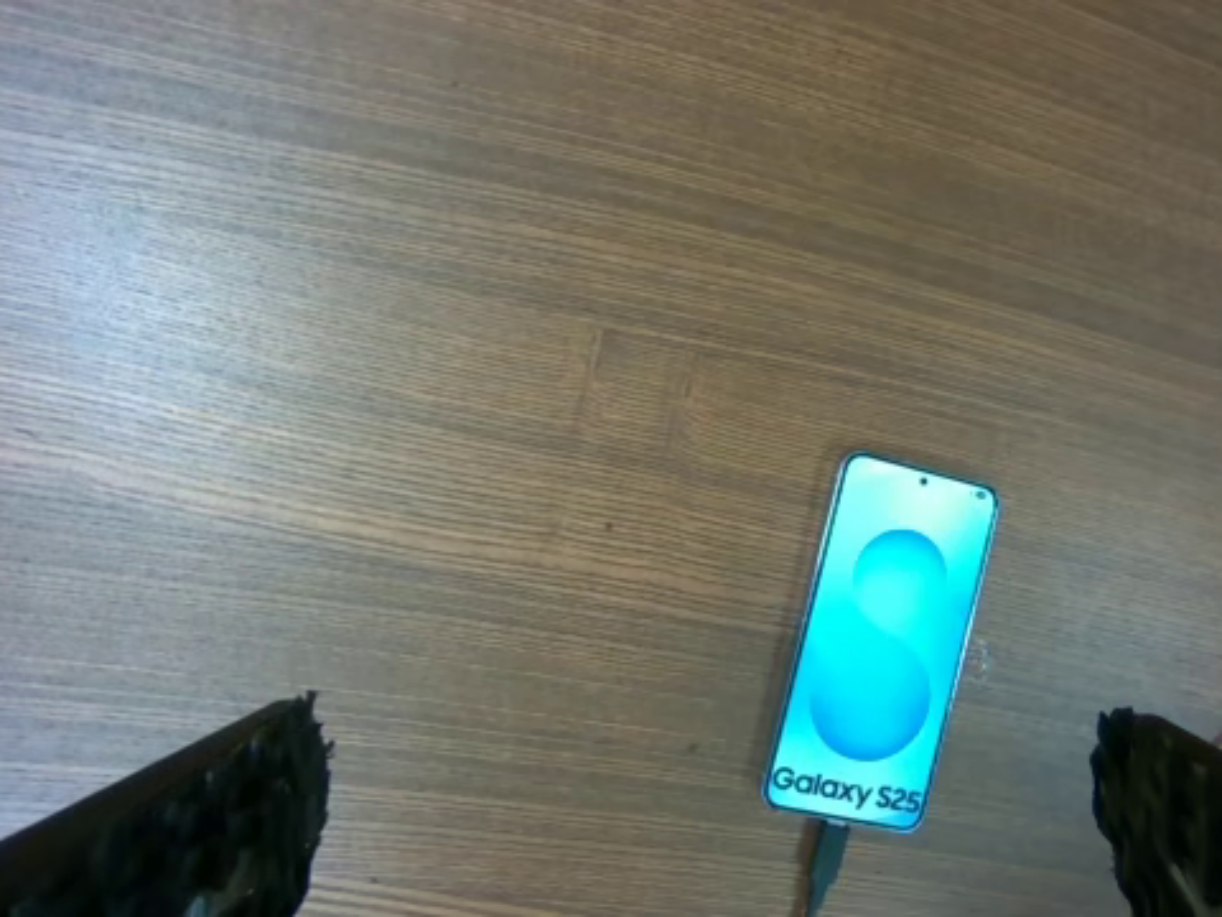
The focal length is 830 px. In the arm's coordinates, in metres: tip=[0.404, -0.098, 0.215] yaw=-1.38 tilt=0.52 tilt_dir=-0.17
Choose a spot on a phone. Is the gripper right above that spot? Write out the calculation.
Phone: at (910, 533)
Spot straight below the gripper: (606, 561)
Error right in the image ≈ 0.122 m
Error up in the image ≈ 0.011 m
Image right, in the arm's axes = (cos(yaw), sin(yaw)) = (cos(-1.38), sin(-1.38)) = (0.190, -0.982)
Image up, in the arm's axes = (-sin(yaw), cos(yaw)) = (0.982, 0.190)
Move = error right × image right + error up × image up = 0.122 × (0.190, -0.982) + 0.011 × (0.982, 0.190) = (0.034, -0.118) m
New position = tip + move = (0.404, -0.098) + (0.034, -0.118) = (0.438, -0.216) m
Distance to move = √(0.034² + (-0.118)²) = 0.123 m
Lined up (within 0.02 m)? 0.123 ≥ 0.02, so no
